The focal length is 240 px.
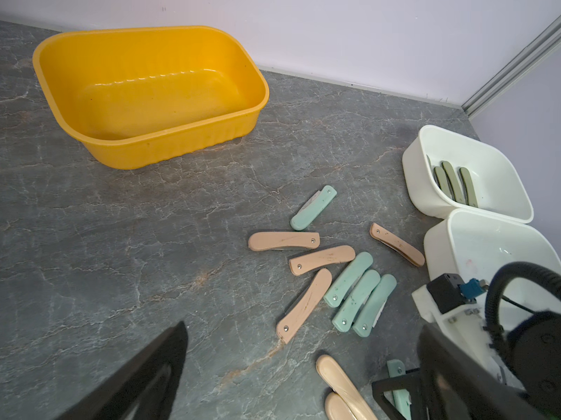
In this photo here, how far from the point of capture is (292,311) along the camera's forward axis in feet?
0.935

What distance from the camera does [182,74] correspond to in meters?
0.392

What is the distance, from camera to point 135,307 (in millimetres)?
253

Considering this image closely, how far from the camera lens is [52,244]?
0.844 ft

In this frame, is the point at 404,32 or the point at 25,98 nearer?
the point at 25,98

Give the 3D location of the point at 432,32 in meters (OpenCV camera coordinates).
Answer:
(0.324, -0.354, 0.479)

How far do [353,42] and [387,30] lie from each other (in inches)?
2.80

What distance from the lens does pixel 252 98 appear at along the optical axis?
1.252 ft

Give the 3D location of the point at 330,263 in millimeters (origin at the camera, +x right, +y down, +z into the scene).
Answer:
(68, 67, 319)

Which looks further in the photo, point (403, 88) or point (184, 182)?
point (403, 88)

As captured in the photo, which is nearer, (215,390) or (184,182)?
(215,390)

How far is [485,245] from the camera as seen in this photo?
0.433 metres

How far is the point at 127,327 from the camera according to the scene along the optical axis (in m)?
0.245

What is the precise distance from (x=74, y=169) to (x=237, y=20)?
1.116 ft

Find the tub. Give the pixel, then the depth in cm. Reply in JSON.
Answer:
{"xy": [180, 145], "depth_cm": 30.7}

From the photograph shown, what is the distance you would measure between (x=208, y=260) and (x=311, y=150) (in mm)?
239

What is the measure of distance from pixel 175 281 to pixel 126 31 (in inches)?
12.07

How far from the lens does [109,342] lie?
0.237 m
